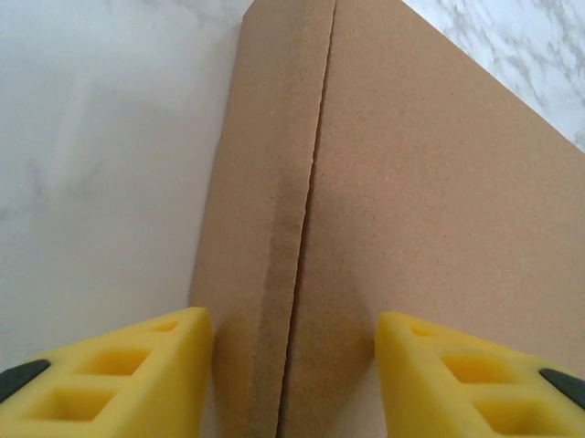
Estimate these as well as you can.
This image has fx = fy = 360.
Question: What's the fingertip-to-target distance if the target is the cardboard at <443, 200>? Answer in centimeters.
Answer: approx. 6.8 cm

